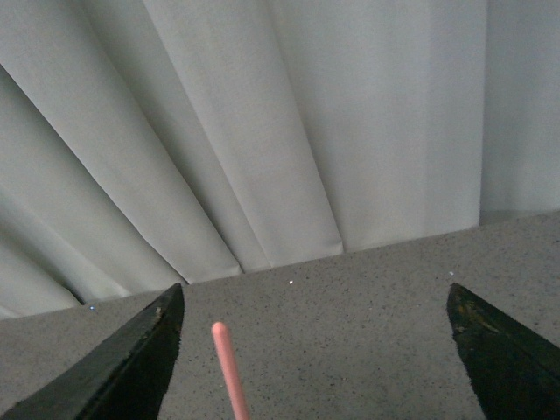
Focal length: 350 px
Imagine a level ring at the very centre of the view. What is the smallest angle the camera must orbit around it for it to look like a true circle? 49 deg
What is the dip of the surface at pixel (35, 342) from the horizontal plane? 0 deg
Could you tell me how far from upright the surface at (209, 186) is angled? 3 deg
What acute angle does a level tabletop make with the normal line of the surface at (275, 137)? 0 deg
